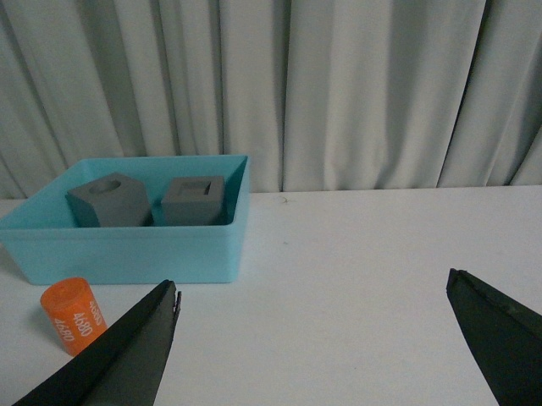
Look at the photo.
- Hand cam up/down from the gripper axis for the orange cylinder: down
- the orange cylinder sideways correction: left: 8.5 in
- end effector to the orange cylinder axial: 6.7 in
